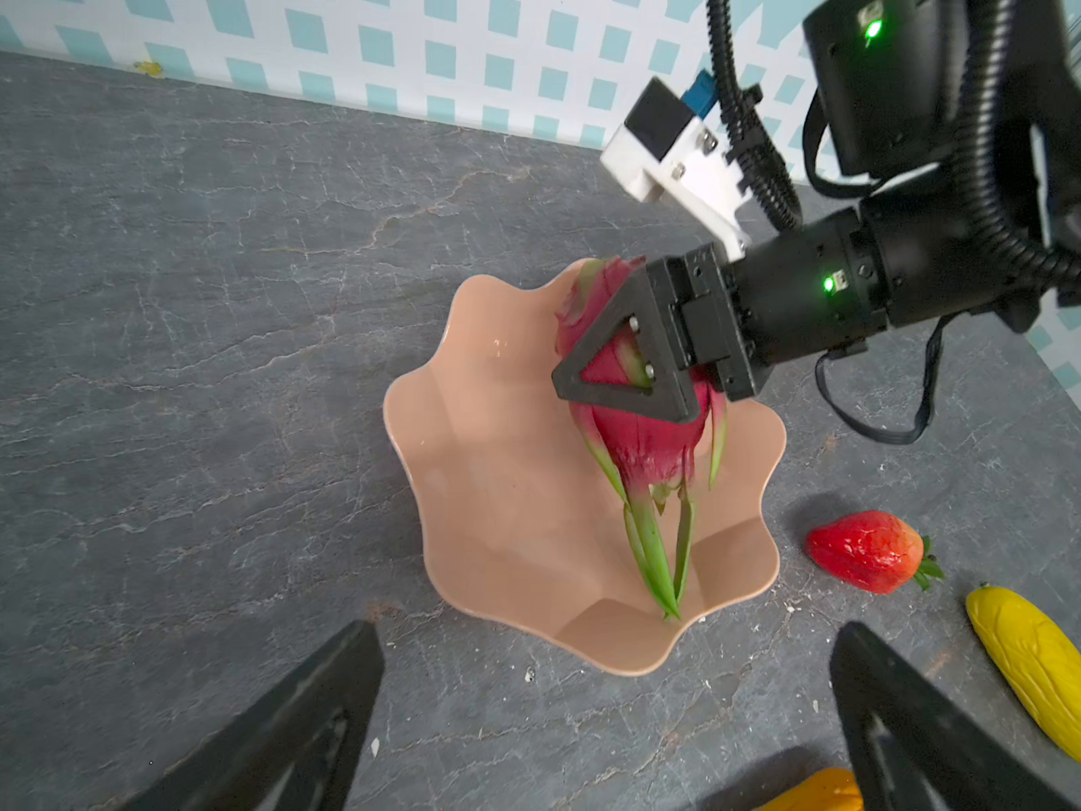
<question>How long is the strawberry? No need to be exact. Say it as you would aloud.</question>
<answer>Nine centimetres</answer>
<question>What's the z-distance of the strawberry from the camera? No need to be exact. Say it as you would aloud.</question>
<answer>Thirty-one centimetres</answer>
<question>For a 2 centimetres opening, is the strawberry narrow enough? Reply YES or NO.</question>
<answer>NO</answer>
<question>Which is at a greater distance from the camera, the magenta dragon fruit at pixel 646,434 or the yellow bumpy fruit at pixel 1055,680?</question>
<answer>The yellow bumpy fruit</answer>
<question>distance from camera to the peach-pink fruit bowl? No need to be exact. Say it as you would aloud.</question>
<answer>Thirty-one centimetres</answer>
